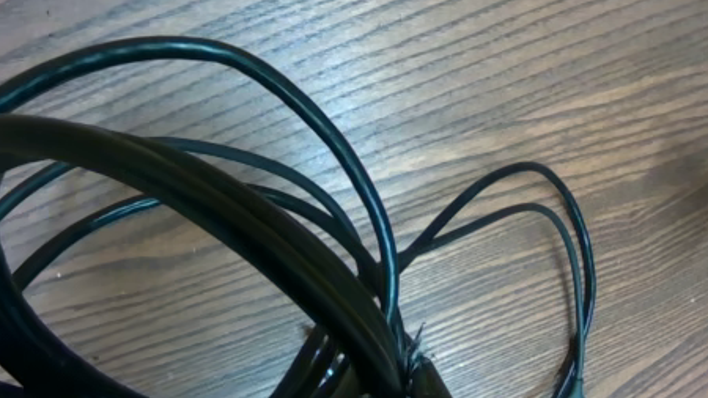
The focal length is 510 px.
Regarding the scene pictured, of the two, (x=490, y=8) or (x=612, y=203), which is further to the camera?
(x=612, y=203)

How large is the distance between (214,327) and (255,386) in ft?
0.115

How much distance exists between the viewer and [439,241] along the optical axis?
262 millimetres

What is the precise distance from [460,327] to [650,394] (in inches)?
5.48

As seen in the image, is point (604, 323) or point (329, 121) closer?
point (329, 121)

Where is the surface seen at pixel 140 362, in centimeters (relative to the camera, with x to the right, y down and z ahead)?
(-9.5, 7.4, 23.8)

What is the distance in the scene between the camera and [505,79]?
10.36 inches

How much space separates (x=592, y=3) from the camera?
270 millimetres

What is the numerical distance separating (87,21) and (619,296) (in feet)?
1.001

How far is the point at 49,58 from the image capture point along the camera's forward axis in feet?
0.733

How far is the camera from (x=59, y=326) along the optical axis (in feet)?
0.757

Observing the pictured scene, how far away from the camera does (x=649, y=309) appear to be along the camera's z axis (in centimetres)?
29.2

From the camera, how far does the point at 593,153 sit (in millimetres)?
277

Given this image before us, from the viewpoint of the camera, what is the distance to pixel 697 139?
290 mm

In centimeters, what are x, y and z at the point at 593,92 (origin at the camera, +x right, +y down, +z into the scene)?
(13.4, -6.0, 27.4)

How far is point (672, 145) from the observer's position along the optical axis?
0.287 m

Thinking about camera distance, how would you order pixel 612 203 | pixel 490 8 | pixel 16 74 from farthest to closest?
1. pixel 612 203
2. pixel 490 8
3. pixel 16 74

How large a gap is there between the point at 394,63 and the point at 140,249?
0.145 m

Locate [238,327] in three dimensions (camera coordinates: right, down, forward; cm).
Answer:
(-5.3, 6.1, 24.6)

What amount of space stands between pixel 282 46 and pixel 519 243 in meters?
0.158

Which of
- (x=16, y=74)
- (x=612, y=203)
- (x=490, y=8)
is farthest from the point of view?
(x=612, y=203)

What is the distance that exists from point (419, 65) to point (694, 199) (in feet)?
0.629

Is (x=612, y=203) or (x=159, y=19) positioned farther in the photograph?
(x=612, y=203)
